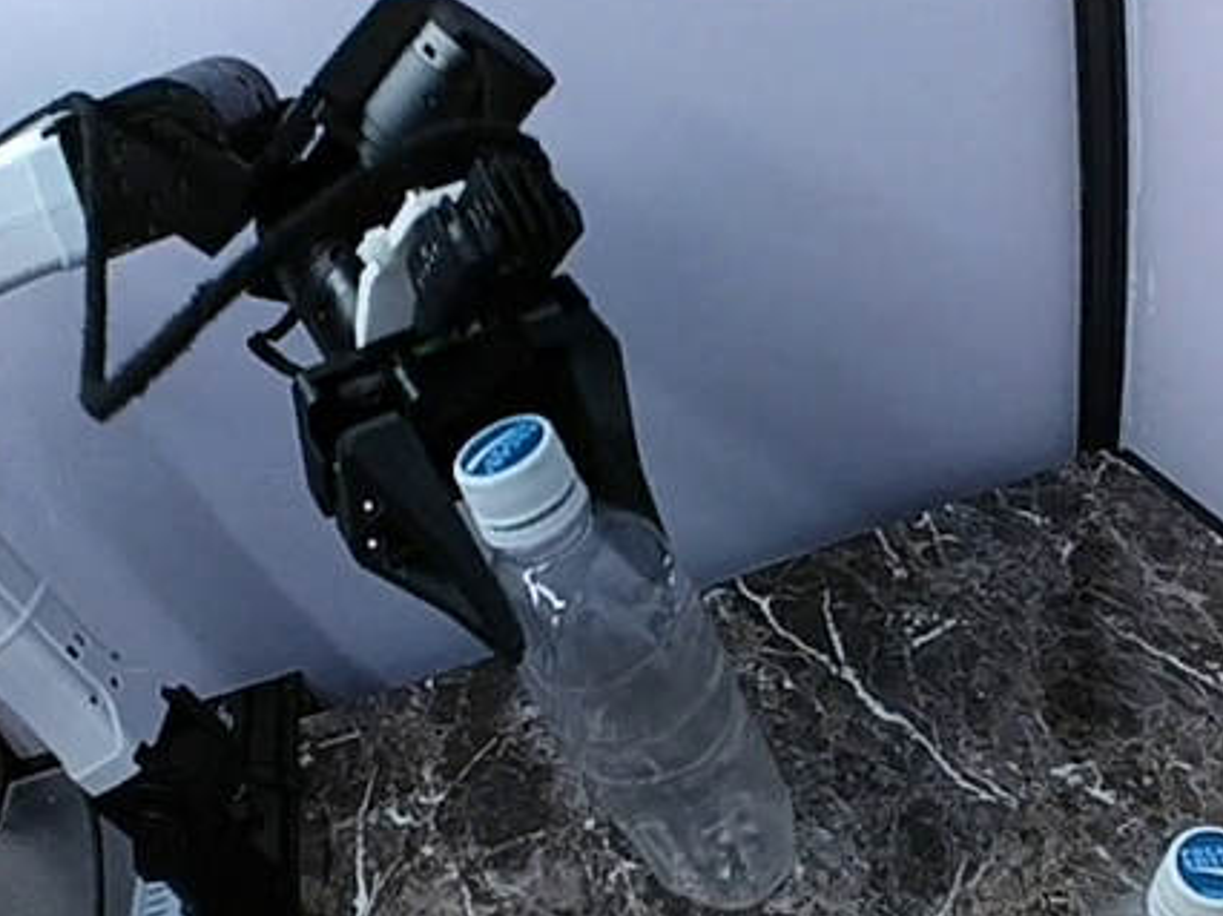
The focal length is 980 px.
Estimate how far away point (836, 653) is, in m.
0.665
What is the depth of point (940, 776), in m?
0.563
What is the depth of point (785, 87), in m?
0.621
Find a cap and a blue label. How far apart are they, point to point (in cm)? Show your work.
Cap: pixel (518, 475), depth ≈ 24.6 cm
Blue label: pixel (1212, 860), depth ≈ 25.5 cm
Offset in the image plane ≈ 22.4 cm
Depth offset = 25.5 - 24.6 = 0.9 cm
Straight-line distance = √(offset in the image plane² + depth offset²) = √(22.4² + 0.9²) = 22.4 cm
